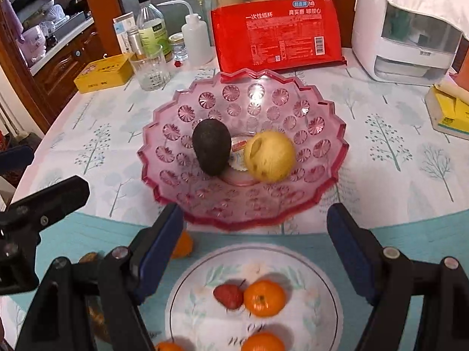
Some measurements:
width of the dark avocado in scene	2.1 inches
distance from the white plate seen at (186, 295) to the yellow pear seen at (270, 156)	7.8 inches
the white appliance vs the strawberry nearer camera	The strawberry
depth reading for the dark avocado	11.9 inches
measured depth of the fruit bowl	12.0 inches
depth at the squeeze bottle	19.5 inches
